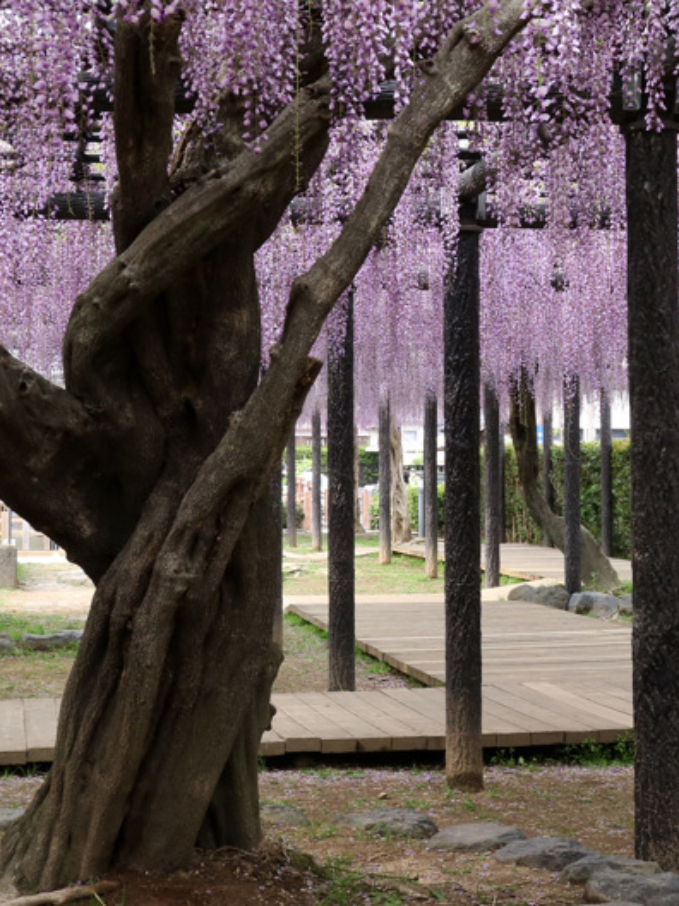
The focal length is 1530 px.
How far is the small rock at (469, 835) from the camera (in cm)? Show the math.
Endpoints: (429, 838), (524, 838)
Physical span ≈ 28.1 cm
Apparent span = 524 - 429 = 95 px
Depth = focal length · physical span / apparent span = 1530 · 28.1 / 95 = 452.6 cm
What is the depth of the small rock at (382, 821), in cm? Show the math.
Endpoints: (340, 816), (437, 827)
Physical span ≈ 30.7 cm
Apparent span = √((437 - 340)² + (827 - 816)²) = 98 px
Depth = focal length · physical span / apparent span = 1530 · 30.7 / 98 = 479.3 cm
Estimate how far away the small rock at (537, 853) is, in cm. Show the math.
Endpoints: (497, 849), (587, 856)
Physical span ≈ 25.2 cm
Apparent span = √((587 - 497)² + (856 - 849)²) = 90 px
Depth = focal length · physical span / apparent span = 1530 · 25.2 / 90 = 428.4 cm
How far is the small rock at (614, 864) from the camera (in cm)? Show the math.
Endpoints: (560, 875), (656, 863)
Physical span ≈ 25.6 cm
Apparent span = √((656 - 560)² + (875 - 863)²) = 97 px
Depth = focal length · physical span / apparent span = 1530 · 25.6 / 97 = 403.8 cm
